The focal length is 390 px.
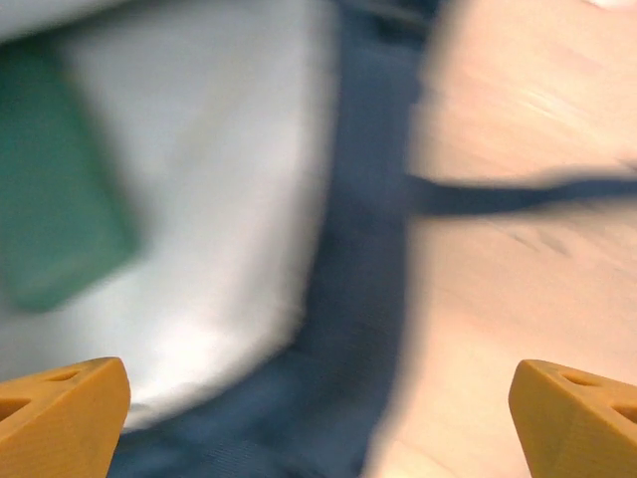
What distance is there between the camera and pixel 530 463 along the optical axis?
0.087 m

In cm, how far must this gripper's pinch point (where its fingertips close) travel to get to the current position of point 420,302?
15.2

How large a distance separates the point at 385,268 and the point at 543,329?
9.3 cm

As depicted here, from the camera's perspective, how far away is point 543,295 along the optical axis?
0.222 m

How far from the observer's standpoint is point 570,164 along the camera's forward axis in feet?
0.797

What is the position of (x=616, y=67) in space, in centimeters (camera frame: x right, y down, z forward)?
(19.9, -11.2, 25.8)

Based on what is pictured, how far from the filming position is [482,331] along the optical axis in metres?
0.222

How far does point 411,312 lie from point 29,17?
28.2cm

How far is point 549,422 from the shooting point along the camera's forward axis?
80 mm

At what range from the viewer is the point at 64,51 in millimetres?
259

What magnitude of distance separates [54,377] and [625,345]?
25.6 cm

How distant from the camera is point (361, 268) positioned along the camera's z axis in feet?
0.771

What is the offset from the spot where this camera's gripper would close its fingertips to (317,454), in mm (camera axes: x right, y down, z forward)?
(0, 80, 109)

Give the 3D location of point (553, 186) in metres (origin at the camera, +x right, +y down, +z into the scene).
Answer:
(0.147, -0.031, 0.240)

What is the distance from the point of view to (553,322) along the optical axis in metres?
0.217

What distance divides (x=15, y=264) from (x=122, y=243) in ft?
0.180

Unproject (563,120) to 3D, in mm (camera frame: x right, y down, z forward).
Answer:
(161, -75, 253)

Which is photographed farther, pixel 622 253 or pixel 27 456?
pixel 622 253

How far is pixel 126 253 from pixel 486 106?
0.251 m

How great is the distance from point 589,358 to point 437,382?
0.082 metres

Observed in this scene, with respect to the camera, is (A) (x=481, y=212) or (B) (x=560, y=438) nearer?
(B) (x=560, y=438)

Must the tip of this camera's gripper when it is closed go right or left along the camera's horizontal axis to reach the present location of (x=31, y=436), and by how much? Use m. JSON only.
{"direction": "left", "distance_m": 0.049}

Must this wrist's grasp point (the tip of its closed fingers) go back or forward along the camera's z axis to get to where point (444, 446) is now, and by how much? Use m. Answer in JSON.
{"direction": "forward", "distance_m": 0.113}

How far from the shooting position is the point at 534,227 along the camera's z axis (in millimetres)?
235

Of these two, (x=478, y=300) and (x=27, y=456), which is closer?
(x=27, y=456)
